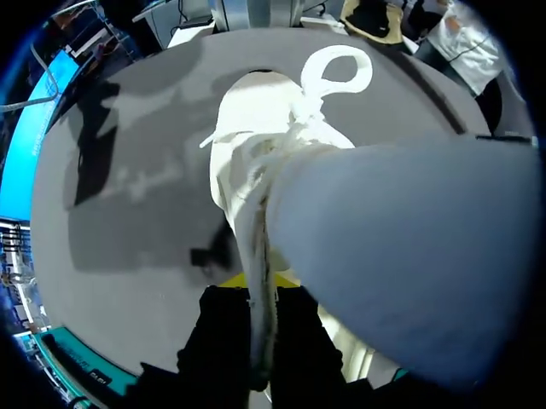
Input: Checking: how far is the surface at (194, 102) from my camera right now in meters? Leave out the unit.
Output: 0.188
Input: How far is the surface at (229, 56) from me, looking through this camera in meters? Leave out the unit.
Output: 0.199
Input: Looking at this photo, is the surface at (192, 309) farther from the camera than the surface at (136, 150)? Reply YES or NO.
Output: NO
